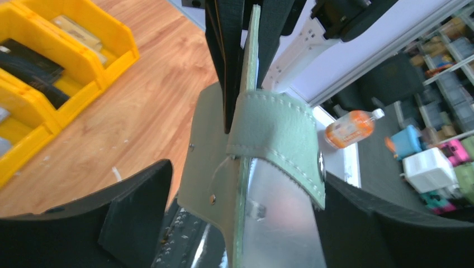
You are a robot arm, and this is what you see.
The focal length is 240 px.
How far ahead along the tool axis is the yellow three-part bin located at x=35, y=122 from the TCP in centimeters? Round it. Tell me briefly. Something like 16 cm.
The yellow three-part bin located at x=35, y=122 sideways from the fingers: how far in centimeters? Round it. Tell me briefly. Looks like 32 cm to the left.
